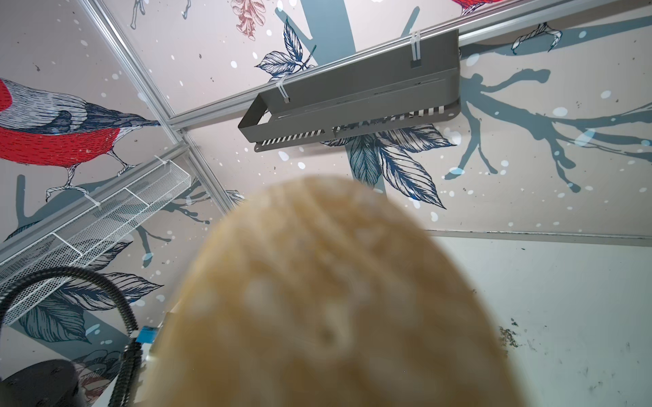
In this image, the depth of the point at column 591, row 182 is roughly 439 mm.
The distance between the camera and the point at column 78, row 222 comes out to 539 mm.
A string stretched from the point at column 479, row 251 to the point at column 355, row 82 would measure 443 mm.
